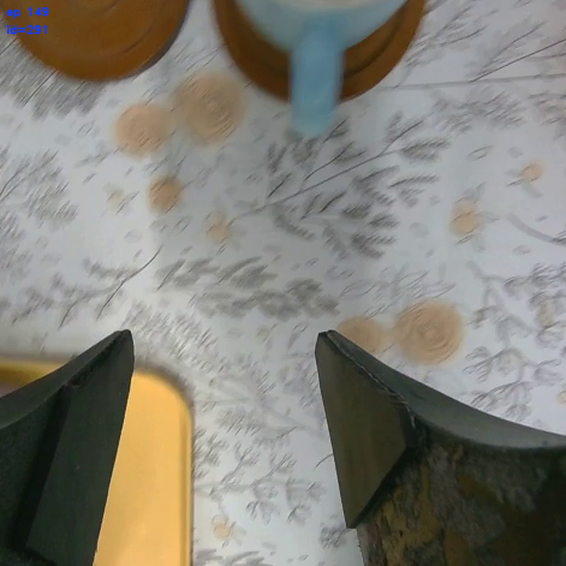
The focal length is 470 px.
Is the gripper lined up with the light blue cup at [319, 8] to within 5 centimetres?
No.
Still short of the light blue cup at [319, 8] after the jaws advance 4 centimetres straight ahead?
Yes.
